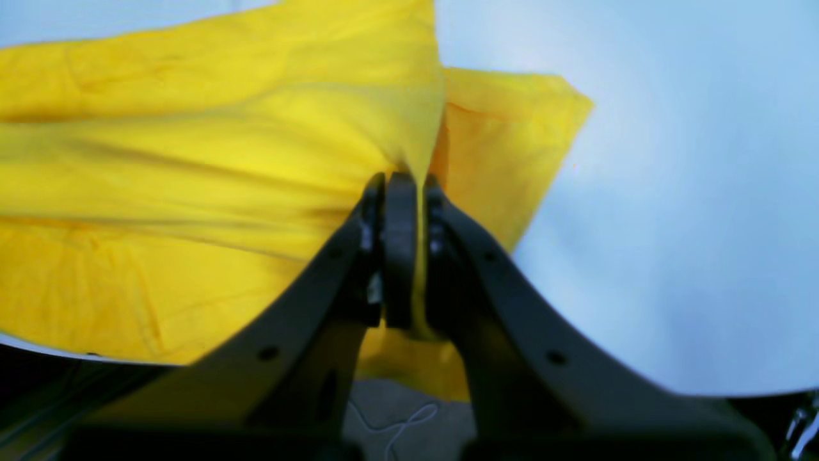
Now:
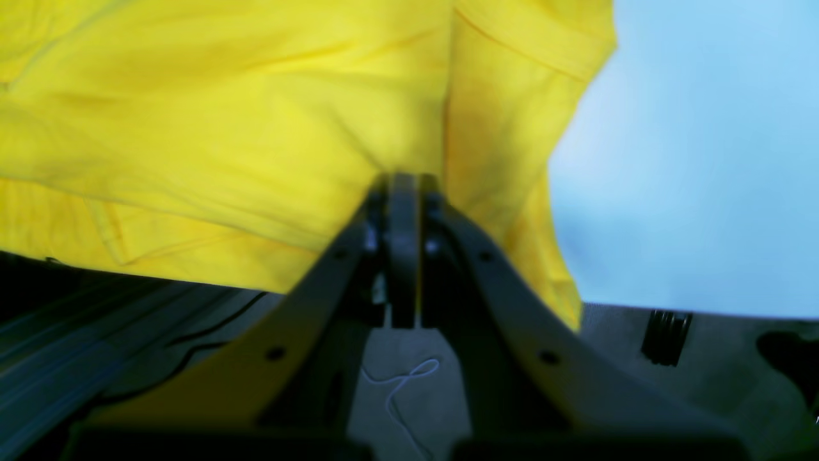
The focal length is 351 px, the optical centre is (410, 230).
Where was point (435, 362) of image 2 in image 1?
[433, 407]
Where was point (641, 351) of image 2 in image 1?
hidden
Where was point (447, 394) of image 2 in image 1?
[446, 441]
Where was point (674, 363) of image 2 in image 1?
hidden
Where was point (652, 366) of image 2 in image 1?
hidden
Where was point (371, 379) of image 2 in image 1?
[369, 427]
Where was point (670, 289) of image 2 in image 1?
hidden
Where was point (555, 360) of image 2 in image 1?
on the gripper
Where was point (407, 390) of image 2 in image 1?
[405, 438]
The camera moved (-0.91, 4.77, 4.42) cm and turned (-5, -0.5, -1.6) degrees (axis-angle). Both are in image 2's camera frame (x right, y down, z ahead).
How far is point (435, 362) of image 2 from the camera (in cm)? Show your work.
Match in image 1: (433, 407)
Lens distortion: small
Without the rotation = (433, 407) rotated by (5, 0.5, 1.6) degrees = (431, 371)
Shift in y = 371 − 362 = 9 px, too small to triangulate
Depth by eye ≈ 100.5 cm
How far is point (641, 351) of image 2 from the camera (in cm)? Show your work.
Match in image 1: hidden, so can't triangulate
Depth by eye ≈ 94.9 cm
